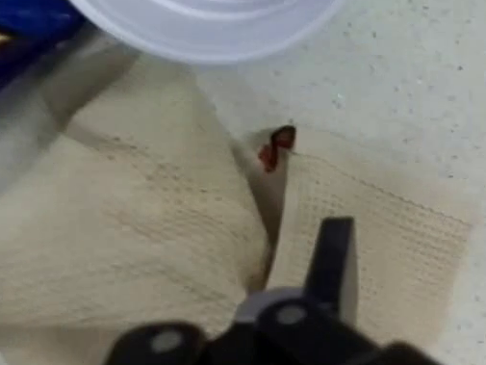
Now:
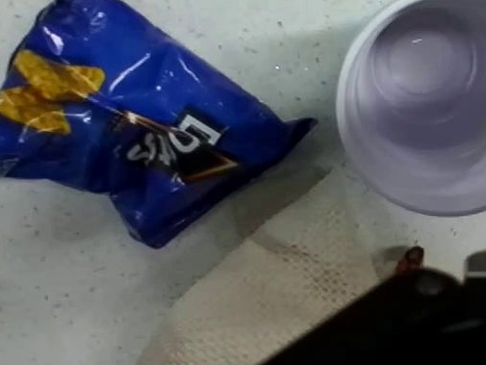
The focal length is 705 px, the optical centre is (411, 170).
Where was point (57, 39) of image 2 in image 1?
out of view
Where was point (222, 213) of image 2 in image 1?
[36, 104]
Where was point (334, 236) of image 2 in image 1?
[177, 124]
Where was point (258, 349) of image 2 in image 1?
[85, 269]
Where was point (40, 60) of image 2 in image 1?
out of view
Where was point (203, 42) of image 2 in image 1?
out of view
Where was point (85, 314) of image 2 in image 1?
out of view
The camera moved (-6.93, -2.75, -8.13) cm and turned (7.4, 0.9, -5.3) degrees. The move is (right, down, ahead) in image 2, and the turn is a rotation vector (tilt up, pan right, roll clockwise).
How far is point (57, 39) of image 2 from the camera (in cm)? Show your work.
Match in image 1: out of view, so can't triangulate
Estimated depth ≈ 33.5 cm
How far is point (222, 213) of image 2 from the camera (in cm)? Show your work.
Match in image 1: (36, 104)
Lens distortion: small
With the camera's turn undone = (36, 104) rotated by (-7.4, -0.9, 5.3) degrees = (28, 160)
Parallax in x = 28 − 222 = -194 px
Pixels from centre = 28 − 411 = -383 px
Depth = (focal length × move right − pixels from centre × move ahead) / parallax = (705 × (-6.93) − (-383) × (-8.13)) / (-194) = (-4885.65 − 3113.79) / (-194) = -7999.44 / (-194) = 41.2 cm
